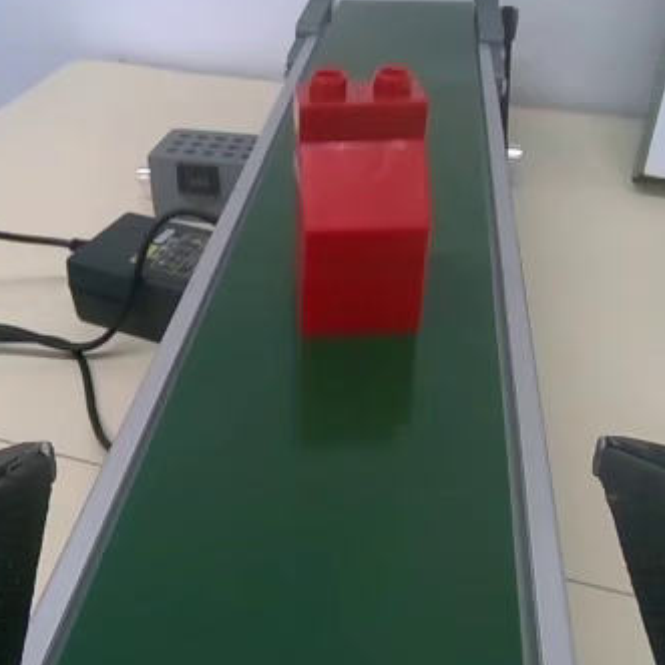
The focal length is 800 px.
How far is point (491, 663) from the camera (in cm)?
13.7
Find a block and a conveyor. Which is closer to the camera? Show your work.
Block: at (364, 203), depth ≈ 19.3 cm
Conveyor: at (304, 593), depth ≈ 15.0 cm
Comparison: 15.0 < 19.3
Answer: conveyor
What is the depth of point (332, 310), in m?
0.208
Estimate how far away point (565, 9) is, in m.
0.505
